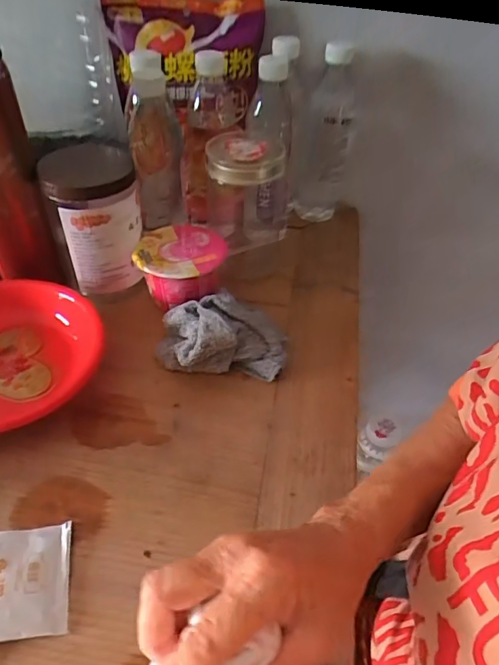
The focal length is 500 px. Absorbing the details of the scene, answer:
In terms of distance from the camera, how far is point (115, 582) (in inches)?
14.47

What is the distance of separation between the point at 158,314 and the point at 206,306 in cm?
9.4

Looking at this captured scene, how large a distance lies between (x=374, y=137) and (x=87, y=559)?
0.640 meters

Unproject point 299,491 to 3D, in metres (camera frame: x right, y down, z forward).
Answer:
(0.042, 0.135, 0.423)

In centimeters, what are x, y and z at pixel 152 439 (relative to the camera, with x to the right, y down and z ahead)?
(-8.8, 9.8, 45.5)

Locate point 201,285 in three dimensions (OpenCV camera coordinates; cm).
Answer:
(-5.2, -5.1, 54.3)

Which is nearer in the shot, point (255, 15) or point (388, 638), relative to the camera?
point (388, 638)

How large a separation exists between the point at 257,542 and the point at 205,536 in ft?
0.519

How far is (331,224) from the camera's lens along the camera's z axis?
0.724 meters

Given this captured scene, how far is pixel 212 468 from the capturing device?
1.428ft

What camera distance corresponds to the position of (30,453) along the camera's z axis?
17.22 inches

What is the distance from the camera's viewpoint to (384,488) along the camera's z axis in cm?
31.0

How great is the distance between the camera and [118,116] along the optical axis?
2.252 ft

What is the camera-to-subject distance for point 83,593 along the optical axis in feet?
1.187

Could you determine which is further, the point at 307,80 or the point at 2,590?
the point at 307,80

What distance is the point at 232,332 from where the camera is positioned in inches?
19.85

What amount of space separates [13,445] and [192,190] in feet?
1.312

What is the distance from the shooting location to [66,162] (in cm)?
53.7

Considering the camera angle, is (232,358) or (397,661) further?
(232,358)

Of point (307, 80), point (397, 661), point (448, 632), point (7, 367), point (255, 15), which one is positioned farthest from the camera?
point (307, 80)

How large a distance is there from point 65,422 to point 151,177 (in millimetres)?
319

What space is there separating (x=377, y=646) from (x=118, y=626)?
179mm

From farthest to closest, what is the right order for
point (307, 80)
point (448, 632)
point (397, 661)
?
point (307, 80)
point (397, 661)
point (448, 632)
